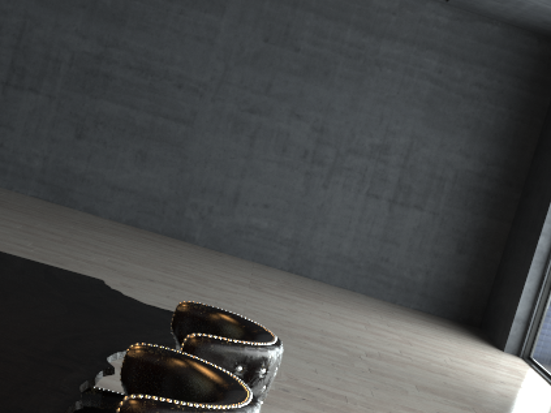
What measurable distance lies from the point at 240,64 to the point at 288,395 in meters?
7.60

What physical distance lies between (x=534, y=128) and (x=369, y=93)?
2.17 m

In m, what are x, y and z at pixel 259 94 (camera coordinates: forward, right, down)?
(14.56, -0.19, -1.40)

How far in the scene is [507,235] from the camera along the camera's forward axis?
14649 mm

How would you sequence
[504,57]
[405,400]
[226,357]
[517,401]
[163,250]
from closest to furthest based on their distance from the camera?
[226,357]
[405,400]
[517,401]
[163,250]
[504,57]

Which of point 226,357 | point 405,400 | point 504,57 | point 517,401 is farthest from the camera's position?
point 504,57

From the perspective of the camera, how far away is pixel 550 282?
12.9 m

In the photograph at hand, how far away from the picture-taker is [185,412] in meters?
2.05

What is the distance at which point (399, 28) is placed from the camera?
14503mm

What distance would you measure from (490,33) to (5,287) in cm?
1174

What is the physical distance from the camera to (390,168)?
14.6 meters

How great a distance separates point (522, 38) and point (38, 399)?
1282cm

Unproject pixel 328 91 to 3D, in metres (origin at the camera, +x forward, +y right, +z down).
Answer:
(14.55, 0.68, -1.44)

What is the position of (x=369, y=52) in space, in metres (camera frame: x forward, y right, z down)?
(14.52, 1.18, -1.93)

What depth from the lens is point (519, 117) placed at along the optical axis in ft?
47.8

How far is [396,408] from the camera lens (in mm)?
8157

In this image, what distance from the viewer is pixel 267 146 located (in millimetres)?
14589

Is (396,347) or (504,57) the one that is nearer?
(396,347)

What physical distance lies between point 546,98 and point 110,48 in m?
5.51

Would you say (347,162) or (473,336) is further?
(347,162)

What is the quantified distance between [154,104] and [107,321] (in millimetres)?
11225

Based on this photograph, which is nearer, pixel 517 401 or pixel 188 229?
pixel 517 401

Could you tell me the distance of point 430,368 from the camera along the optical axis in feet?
34.1
